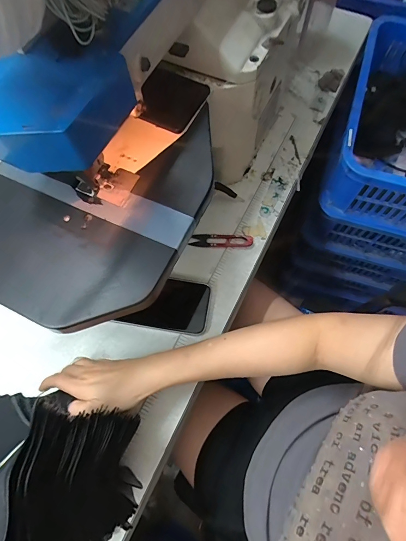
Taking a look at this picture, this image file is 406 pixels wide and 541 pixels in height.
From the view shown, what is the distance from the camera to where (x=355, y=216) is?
651 millimetres

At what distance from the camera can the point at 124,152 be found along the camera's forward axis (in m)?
0.365

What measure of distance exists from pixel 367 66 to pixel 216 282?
523 millimetres

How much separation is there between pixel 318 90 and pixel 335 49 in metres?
0.136

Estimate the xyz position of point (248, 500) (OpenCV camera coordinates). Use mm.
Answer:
(57, 292, 411)

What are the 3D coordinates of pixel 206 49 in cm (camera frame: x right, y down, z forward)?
(0.3, -25.8, 37.7)

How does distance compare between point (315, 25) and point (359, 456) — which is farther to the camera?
point (315, 25)

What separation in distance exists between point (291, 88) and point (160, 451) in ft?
2.123

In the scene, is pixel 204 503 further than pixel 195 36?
Yes

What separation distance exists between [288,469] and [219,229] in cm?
34.9

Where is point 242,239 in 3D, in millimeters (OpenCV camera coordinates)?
(62, -50, 516)

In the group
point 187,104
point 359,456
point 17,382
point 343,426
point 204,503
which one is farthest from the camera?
point 204,503

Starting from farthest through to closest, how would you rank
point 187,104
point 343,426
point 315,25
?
point 315,25 > point 187,104 > point 343,426

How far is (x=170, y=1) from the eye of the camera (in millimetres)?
318

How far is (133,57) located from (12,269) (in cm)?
22.9

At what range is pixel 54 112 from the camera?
0.794 feet

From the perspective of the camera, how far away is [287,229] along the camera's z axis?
79.6cm

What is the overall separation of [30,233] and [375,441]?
36.7cm

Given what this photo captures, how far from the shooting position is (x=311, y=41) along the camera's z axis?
0.654 metres

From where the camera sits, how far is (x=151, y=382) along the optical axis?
37.6 centimetres

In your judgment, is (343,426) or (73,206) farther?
(73,206)

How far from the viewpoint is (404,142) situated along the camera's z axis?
2.160ft

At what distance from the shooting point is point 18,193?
34.9 centimetres
